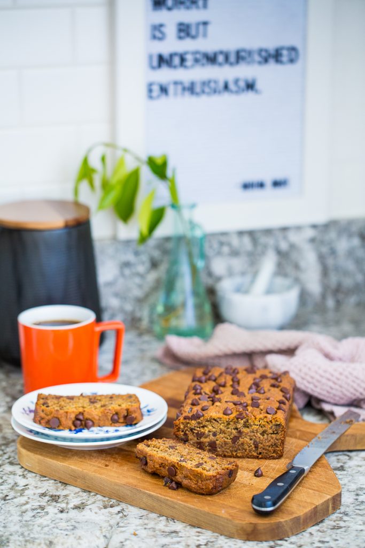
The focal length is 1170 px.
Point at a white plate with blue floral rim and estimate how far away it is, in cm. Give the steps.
Position in the image: (145, 396)
Edge pixels: (12, 412), (167, 409)
Apparent size = sqrt((167 - 12)^2 + (412 - 409)^2) = 155 px
Physical size: about 16.9 cm
Depth = focal length * physical size / apparent size = 1170 * 16.9 / 155 = 127.6 cm
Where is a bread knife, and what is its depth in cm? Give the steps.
Position in the image: (301, 464)
Edge pixels: (256, 510), (352, 411)
Apparent size = sqrt((352 - 256)^2 + (510 - 411)^2) = 138 px
Physical size: about 13.9 cm
Depth = focal length * physical size / apparent size = 1170 * 13.9 / 138 = 117.8 cm
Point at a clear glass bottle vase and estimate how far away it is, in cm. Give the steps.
Position in the image: (183, 282)
Edge pixels: (182, 336), (187, 205)
Apparent size = sqrt((187 - 182)^2 + (336 - 205)^2) = 131 px
Physical size: about 17.7 cm
Depth = focal length * physical size / apparent size = 1170 * 17.7 / 131 = 158.1 cm
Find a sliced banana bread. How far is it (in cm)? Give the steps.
Position in the image: (86, 410)
Edge pixels: (35, 412), (140, 409)
Apparent size = sqrt((140 - 35)^2 + (412 - 409)^2) = 105 px
Physical size: about 11.1 cm
Depth = focal length * physical size / apparent size = 1170 * 11.1 / 105 = 123.7 cm
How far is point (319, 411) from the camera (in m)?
1.38
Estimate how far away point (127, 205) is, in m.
1.55
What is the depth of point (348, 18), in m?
1.65
